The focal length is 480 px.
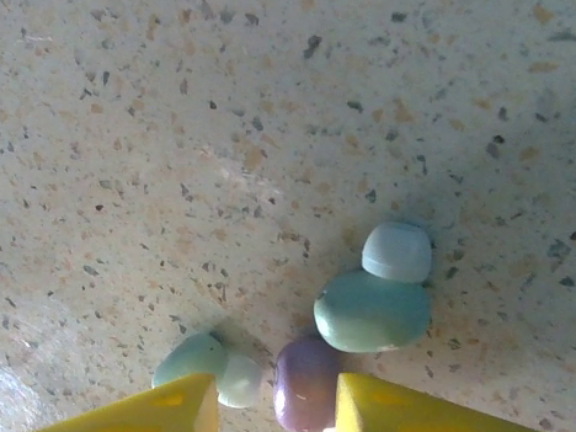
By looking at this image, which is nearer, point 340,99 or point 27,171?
point 340,99

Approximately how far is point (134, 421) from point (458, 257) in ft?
0.204

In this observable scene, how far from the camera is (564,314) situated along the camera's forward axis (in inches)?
3.45

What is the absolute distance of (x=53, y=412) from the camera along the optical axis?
0.518 ft

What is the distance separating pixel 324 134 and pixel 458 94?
24 mm

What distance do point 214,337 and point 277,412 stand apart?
2.5 centimetres

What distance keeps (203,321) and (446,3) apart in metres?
0.086

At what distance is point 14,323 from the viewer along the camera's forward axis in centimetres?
14.6

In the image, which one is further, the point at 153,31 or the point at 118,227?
the point at 118,227

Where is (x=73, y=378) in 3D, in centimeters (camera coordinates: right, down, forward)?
(-6.7, 5.1, 14.6)

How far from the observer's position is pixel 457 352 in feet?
0.321

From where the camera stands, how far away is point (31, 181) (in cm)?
12.1

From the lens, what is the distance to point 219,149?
0.324ft

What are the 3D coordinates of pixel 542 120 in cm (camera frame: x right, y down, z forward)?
(4.0, -1.5, 7.7)

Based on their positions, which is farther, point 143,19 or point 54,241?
point 54,241

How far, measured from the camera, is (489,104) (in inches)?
3.11

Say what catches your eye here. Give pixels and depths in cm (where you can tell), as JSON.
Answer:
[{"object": "larger mint earbud", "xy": [372, 307], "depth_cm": 8.5}, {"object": "purple earbud", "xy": [304, 380], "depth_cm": 10.0}, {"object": "mint-white earbud", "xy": [206, 364]}]

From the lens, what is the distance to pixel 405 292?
3.38 inches
